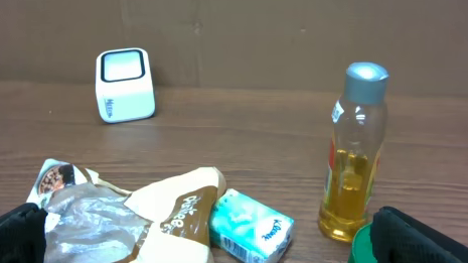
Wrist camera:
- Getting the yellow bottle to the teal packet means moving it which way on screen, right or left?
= left
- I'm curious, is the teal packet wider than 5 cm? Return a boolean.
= True
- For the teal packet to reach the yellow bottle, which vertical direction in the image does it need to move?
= up
